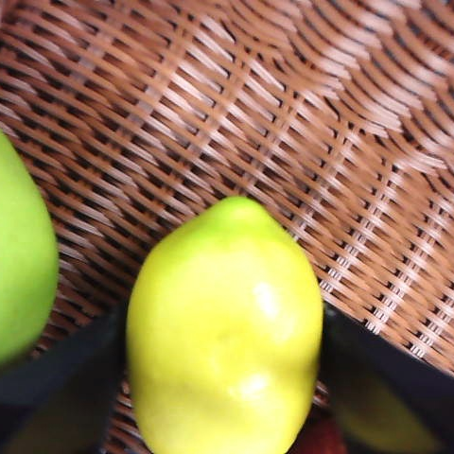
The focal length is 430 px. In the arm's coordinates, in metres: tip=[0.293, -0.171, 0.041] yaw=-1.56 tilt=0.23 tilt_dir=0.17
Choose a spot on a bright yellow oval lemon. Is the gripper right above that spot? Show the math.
Bright yellow oval lemon: at (223, 327)
Spot straight below the gripper: (221, 314)
Offset right in the picture ~ 0.002 m
Offset up in the picture ~ 0.008 m (measured in the arm's xy plane; from this camera angle, the point appears below the landing spot)
Picture right, in the arm's axes = (cos(yaw), sin(yaw)) = (cos(-1.56), sin(-1.56)) = (0.011, -1.000)
Picture up, in the arm's axes = (-sin(yaw), cos(yaw)) = (1.000, 0.011)
Move = offset right * picture right + offset up * picture up = 0.002 * (0.011, -1.000) + 0.008 * (1.000, 0.011) = (0.008, -0.002) m
Target = tip + move = (0.293, -0.171) + (0.008, -0.002) = (0.301, -0.173) m
Length of the move = sqrt(0.008**2 + (-0.002)**2) = 0.008 m
Lined up (within 0.02 m)? 0.008 < 0.02, so yes
